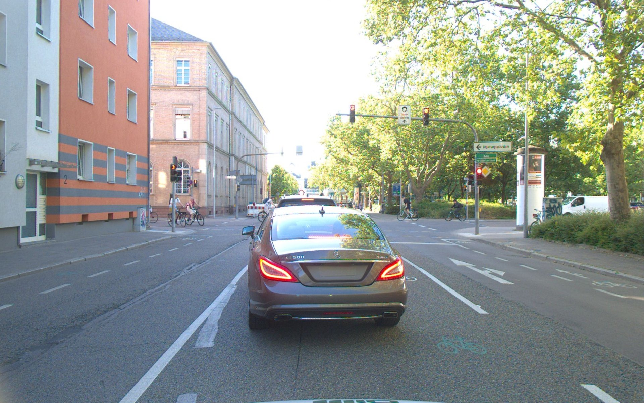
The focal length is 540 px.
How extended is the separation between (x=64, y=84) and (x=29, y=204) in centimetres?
424

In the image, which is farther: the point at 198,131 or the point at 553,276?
the point at 198,131

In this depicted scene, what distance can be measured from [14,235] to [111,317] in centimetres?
998

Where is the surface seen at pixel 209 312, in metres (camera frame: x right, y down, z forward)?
(-1.64, 1.51, 7.56)

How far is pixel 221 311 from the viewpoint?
7.60 m

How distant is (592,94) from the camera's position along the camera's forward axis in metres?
16.9

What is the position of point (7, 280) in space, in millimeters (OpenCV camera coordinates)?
(-6300, 1535, 10655)

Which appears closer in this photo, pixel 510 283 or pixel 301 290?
pixel 301 290

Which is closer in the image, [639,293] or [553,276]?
[639,293]

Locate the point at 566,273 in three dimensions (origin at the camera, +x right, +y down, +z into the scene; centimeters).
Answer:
(554, 166, 1252)

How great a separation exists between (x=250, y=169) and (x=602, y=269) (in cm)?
6077

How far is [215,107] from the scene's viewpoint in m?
48.2

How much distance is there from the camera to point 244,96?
64183mm

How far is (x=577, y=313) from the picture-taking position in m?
7.72

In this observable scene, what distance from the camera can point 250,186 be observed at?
7298 cm

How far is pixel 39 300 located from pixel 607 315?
8.54m

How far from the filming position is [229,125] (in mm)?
56024

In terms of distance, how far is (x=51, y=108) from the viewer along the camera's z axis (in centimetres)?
1732

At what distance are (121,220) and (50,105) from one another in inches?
301

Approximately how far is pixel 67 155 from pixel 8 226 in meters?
4.05

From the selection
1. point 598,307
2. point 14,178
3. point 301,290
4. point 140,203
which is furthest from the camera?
point 140,203

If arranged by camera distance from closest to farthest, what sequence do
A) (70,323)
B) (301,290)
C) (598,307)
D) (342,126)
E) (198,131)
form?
(301,290) → (70,323) → (598,307) → (198,131) → (342,126)

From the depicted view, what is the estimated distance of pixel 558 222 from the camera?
20.1 metres
